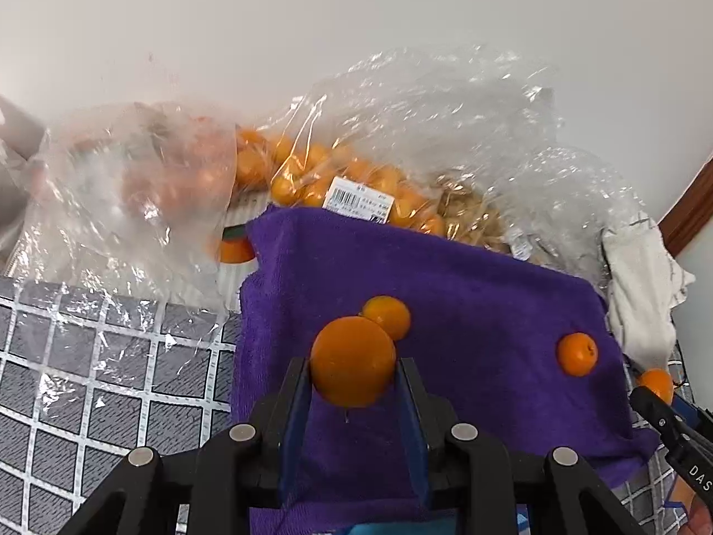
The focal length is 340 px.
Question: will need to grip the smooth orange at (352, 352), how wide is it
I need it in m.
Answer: 0.030 metres

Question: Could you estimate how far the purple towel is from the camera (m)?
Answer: 0.290 metres

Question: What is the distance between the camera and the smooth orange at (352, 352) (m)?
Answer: 0.114 metres

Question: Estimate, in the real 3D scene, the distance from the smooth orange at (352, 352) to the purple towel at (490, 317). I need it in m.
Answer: 0.217 metres

